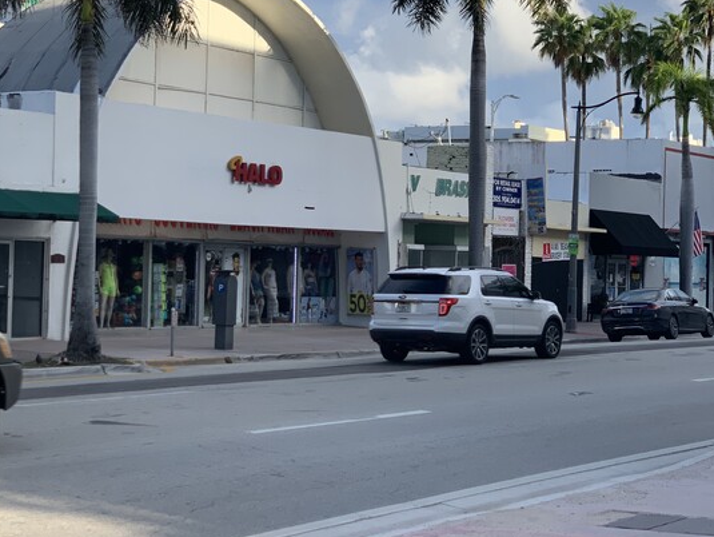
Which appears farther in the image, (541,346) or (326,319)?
(326,319)

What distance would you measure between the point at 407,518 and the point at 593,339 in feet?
91.5

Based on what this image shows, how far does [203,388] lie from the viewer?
19122 millimetres

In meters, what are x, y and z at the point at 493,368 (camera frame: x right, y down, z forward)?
(2.51, 1.83, 23.91)

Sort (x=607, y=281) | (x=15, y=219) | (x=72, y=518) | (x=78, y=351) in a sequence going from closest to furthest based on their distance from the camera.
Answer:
(x=72, y=518) → (x=78, y=351) → (x=15, y=219) → (x=607, y=281)

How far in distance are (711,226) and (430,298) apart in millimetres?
36026

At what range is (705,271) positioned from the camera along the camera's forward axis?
187ft

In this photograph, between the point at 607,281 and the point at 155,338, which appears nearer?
the point at 155,338

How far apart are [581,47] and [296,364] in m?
34.9

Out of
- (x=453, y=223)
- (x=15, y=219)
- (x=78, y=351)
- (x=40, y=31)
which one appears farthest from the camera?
(x=453, y=223)

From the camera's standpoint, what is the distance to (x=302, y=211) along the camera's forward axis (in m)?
34.1

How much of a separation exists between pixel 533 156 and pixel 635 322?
717 inches

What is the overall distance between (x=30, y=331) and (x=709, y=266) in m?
37.2

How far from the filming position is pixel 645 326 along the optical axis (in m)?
36.1

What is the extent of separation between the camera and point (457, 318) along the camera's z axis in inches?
939

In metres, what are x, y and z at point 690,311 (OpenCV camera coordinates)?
(9.78, 1.27, 38.06)

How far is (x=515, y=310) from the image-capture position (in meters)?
25.5

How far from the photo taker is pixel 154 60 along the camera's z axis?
31925mm

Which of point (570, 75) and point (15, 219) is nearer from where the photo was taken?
point (15, 219)

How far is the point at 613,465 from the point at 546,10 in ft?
75.3

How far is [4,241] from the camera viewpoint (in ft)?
87.6

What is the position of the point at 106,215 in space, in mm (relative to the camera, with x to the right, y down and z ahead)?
(-5233, -1099, 26929)

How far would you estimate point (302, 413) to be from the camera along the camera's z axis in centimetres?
1595
